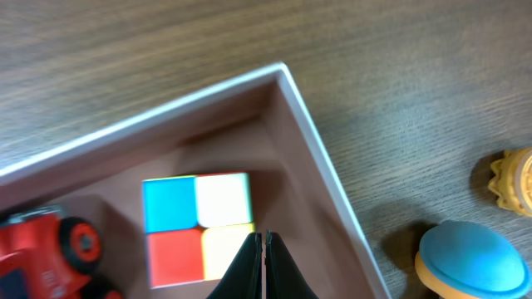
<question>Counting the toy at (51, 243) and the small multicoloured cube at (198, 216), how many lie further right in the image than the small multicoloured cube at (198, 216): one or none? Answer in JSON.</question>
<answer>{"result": "none"}</answer>
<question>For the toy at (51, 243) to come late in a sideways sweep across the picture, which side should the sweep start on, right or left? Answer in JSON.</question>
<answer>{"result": "right"}</answer>
